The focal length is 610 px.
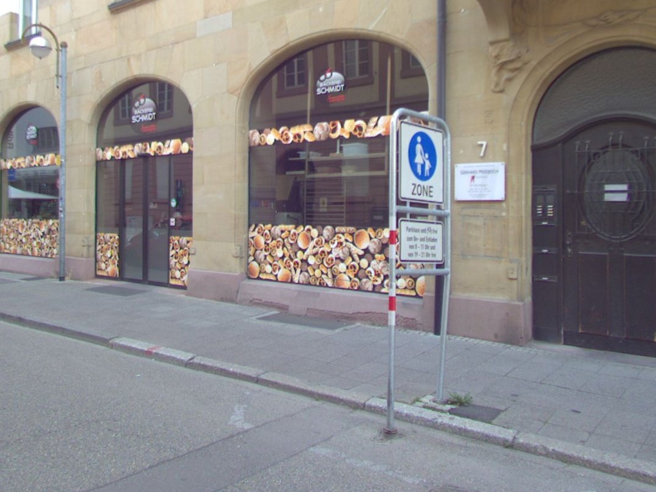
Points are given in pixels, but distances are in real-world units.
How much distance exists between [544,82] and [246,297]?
189 inches

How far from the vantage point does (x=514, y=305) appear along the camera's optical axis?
6.69 meters

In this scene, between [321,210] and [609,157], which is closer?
[609,157]

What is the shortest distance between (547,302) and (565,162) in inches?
57.0

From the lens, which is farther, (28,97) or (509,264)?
(28,97)

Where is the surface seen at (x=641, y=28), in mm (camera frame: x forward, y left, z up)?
(5996, -2932, 2008)

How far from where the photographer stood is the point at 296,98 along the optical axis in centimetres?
1242

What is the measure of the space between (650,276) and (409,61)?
4.83 metres

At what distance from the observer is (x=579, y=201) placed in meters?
6.63

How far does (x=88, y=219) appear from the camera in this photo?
11348 millimetres

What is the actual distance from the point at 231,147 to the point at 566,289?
4.86 m

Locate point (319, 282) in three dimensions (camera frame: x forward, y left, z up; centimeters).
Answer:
(842, 14, -48)

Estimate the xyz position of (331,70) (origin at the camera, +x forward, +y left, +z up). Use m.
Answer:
(9.97, -0.04, 2.84)

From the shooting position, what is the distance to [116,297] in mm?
9671

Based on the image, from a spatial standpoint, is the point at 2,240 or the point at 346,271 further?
the point at 2,240

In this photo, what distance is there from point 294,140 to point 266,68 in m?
1.16

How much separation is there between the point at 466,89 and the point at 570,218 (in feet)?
5.63

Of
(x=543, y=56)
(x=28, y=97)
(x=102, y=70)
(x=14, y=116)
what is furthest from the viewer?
(x=14, y=116)

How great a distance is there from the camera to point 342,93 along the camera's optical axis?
8.05 metres

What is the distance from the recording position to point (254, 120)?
9.20 m

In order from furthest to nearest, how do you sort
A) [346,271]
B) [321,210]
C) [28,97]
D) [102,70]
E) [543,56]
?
[321,210] → [28,97] → [102,70] → [346,271] → [543,56]

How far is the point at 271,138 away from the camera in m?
8.77

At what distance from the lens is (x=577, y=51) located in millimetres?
6305
